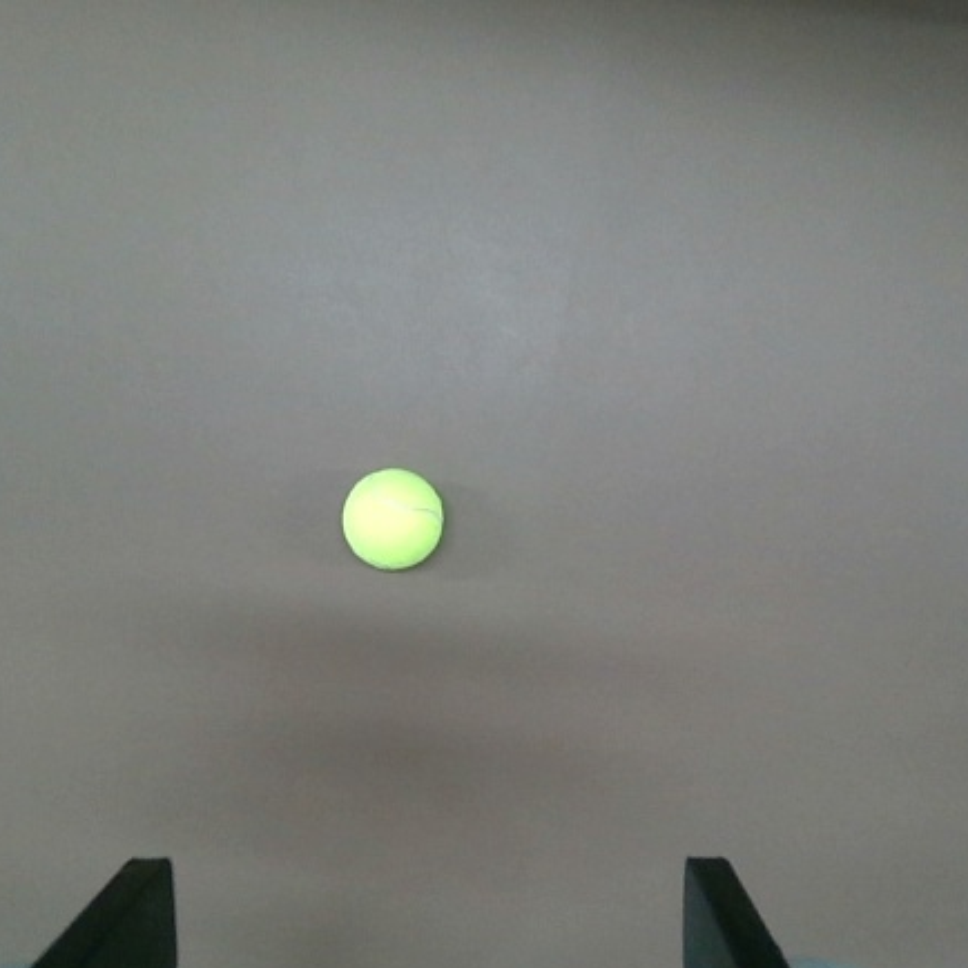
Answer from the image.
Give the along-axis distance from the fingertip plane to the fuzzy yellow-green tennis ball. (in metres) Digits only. 0.392
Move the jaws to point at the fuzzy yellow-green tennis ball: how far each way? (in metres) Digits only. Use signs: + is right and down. [-0.049, -0.045]
